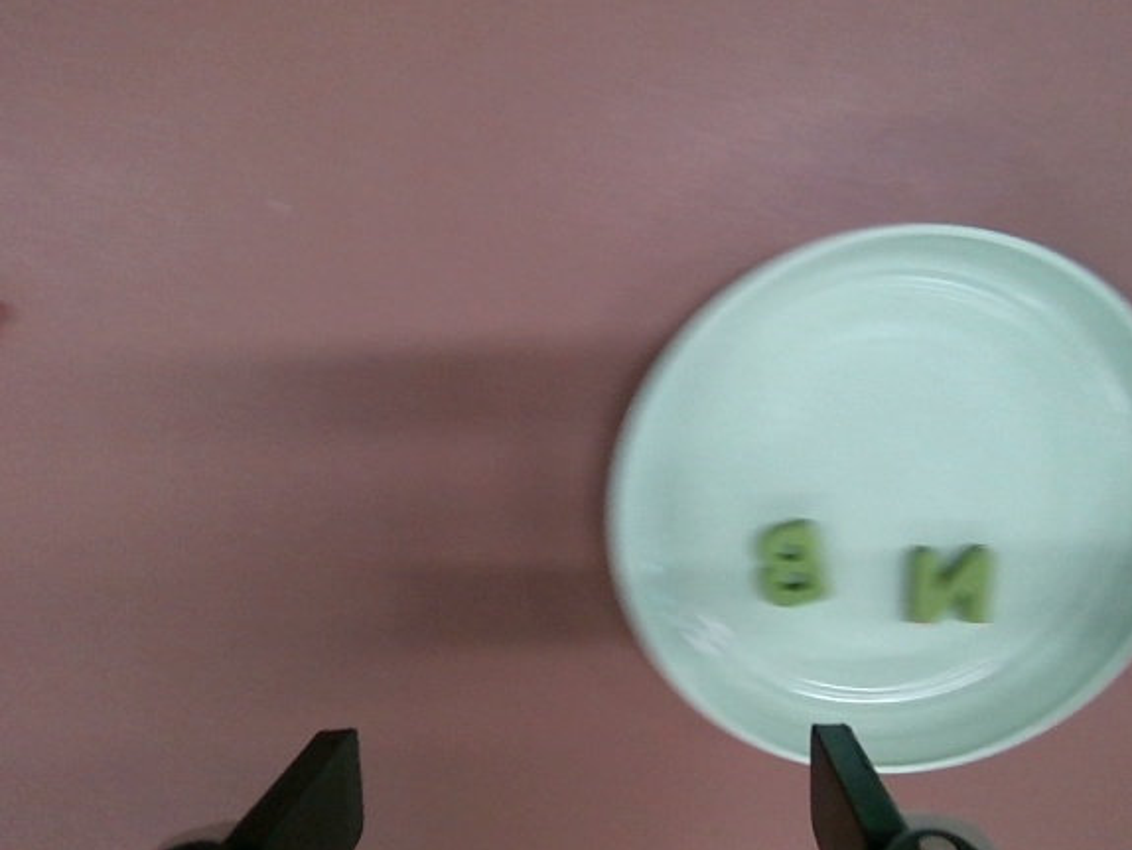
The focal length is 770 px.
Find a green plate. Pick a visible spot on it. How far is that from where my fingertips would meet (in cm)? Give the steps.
Where the fingertips would meet: at (585, 738), depth ≈ 16.4 cm
Green plate: at (888, 377), depth ≈ 26.9 cm
Ahead = object depth - fingertip depth = 26.9 - 16.4 = 10.5 cm
Right of the fingertips ≈ 10.0 cm
Down from the fingertips ≈ -8.9 cm
Total distance = sqrt(ahead^2 + right^2 + down^2) = sqrt(10.5^2 + 10.0^2 + (-8.9)^2) = 17.0 cm
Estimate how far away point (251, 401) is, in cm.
28.1
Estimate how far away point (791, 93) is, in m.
0.25
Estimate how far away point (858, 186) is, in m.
0.26
